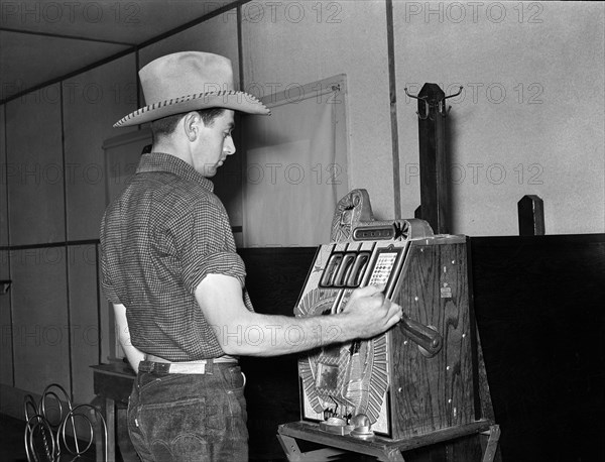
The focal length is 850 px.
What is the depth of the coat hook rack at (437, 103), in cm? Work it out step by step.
Opposite edges: (407, 96), (462, 85)
Real size ≈ 16.9 cm
Apparent size = √((462 - 407)² + (96 - 85)²) = 56 px
Distance = focal length · real size / apparent size = 850 · 16.9 / 56 = 256.5 cm
